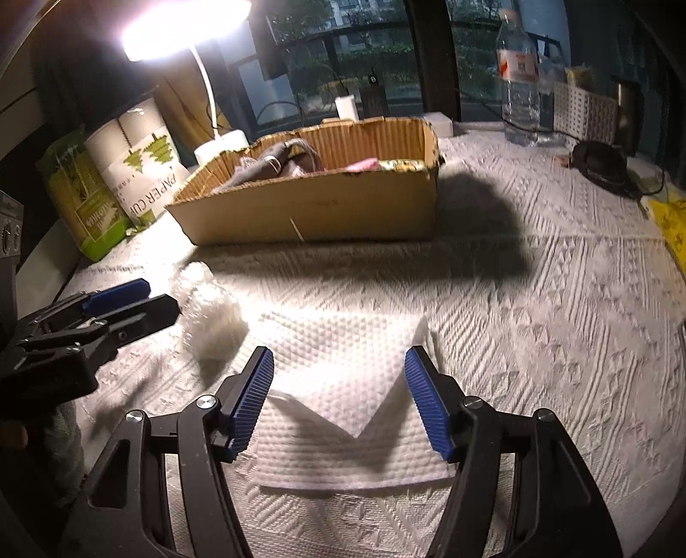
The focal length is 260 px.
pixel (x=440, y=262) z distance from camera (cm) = 18.0
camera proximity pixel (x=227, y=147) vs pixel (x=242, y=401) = pixel (x=242, y=401)
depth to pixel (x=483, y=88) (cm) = 38.9
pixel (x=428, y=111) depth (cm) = 43.1
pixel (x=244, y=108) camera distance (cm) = 49.1
